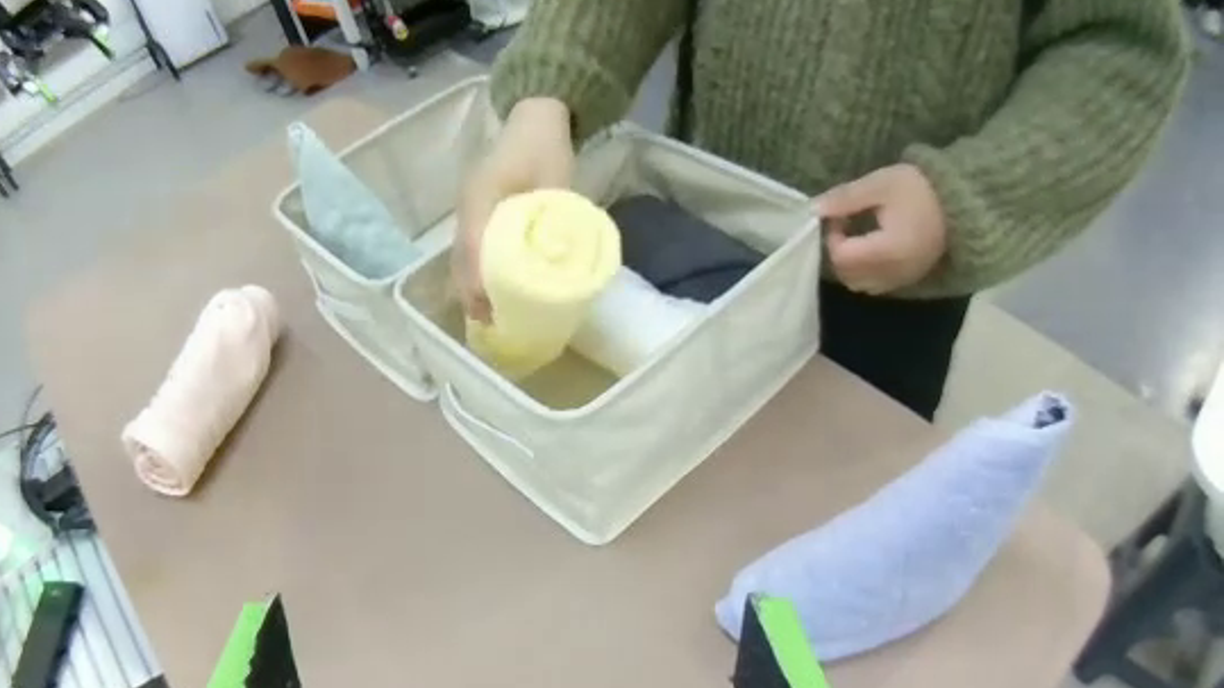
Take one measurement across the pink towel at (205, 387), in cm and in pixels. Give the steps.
Real size: about 8.2 cm
Edge pixels: (172, 365), (242, 412)
Size in the image = sqrt((242 - 172)^2 + (412 - 365)^2) = 84 px
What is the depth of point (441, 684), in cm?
57.2
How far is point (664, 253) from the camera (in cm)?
69.3
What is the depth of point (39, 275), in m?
2.908
